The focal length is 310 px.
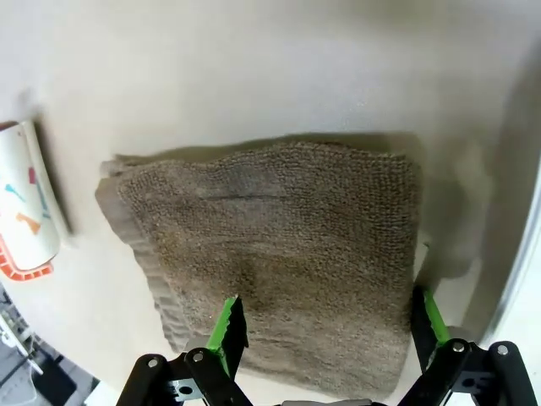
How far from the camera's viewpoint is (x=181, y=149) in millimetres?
141

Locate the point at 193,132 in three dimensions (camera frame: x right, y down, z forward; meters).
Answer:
(-0.033, -0.036, 0.135)

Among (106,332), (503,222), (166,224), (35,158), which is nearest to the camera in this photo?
(503,222)

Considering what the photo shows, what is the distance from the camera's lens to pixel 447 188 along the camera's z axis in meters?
0.104

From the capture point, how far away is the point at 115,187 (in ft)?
0.474

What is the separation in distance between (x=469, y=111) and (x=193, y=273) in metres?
0.144

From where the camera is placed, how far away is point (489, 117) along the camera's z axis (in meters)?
0.087

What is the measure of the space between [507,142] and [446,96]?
0.030 meters

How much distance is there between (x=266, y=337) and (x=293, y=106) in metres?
0.127

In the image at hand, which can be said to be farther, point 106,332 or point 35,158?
point 106,332

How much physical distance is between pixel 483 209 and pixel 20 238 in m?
0.273

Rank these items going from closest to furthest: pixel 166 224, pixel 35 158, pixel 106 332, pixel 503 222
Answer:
1. pixel 503 222
2. pixel 166 224
3. pixel 35 158
4. pixel 106 332

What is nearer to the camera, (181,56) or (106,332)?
(181,56)

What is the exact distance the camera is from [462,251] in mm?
113

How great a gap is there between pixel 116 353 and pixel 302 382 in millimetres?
246

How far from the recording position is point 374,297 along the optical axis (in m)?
0.128

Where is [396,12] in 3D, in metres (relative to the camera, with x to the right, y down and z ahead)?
(0.045, -0.069, 0.084)

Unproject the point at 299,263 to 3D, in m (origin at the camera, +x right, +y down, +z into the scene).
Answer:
(0.015, 0.023, 0.138)

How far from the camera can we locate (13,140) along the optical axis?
157 mm

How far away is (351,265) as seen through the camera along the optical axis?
125 millimetres

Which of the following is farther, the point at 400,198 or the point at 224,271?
the point at 224,271

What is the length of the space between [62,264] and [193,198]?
0.211m

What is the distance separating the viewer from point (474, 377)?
0.072 metres
